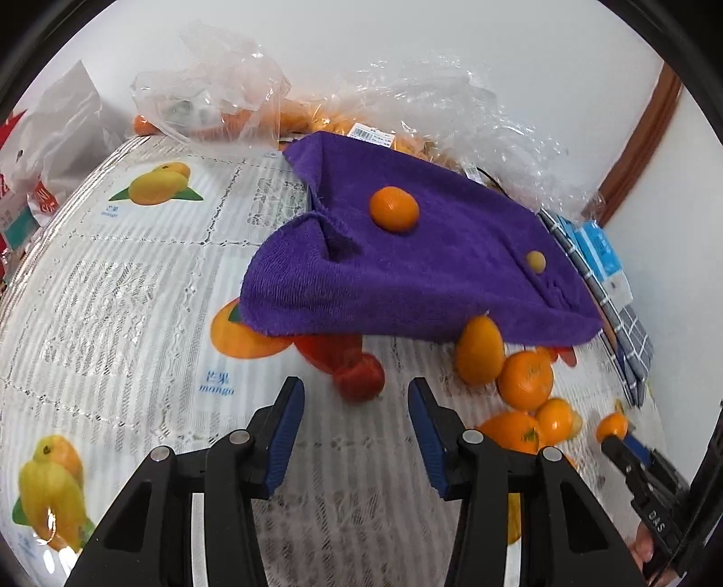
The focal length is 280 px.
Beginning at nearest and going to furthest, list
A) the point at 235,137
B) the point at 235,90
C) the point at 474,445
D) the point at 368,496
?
the point at 474,445, the point at 368,496, the point at 235,90, the point at 235,137

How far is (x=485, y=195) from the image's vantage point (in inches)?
12.28

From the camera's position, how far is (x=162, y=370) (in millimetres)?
108

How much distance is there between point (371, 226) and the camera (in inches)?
8.43

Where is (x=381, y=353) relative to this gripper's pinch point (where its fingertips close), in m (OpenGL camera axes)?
(0.014, 0.012, -0.026)

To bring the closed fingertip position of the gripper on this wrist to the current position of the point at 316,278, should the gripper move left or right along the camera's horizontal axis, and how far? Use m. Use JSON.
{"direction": "left", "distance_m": 0.019}

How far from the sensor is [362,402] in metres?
0.134

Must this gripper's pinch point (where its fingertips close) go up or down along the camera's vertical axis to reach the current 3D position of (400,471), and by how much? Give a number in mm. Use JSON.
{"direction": "down", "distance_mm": 42}

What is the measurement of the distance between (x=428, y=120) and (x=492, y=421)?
0.410 meters

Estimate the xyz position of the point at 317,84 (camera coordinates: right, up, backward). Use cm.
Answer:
(-5.9, 33.8, -30.3)

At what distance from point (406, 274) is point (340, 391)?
10.1cm

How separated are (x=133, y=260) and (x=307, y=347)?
0.128 m

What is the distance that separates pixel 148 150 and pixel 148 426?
29.0 cm

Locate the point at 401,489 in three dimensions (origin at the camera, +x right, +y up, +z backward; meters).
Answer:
(0.021, -0.084, -0.112)

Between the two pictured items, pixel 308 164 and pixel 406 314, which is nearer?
pixel 406 314

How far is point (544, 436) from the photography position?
0.136 metres

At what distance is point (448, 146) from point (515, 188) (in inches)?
5.68

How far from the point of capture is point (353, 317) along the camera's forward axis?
0.480ft

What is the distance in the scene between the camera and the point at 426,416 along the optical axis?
0.085m

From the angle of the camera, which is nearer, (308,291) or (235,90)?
(308,291)

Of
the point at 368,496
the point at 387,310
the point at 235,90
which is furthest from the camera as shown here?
the point at 235,90

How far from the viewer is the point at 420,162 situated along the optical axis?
0.916ft

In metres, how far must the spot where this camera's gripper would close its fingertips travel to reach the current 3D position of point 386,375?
0.025

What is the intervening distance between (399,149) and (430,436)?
1.124ft

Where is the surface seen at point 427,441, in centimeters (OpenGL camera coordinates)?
(2.3, -4.1, -8.1)

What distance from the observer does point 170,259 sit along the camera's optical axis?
0.143m

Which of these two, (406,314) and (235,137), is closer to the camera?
(406,314)
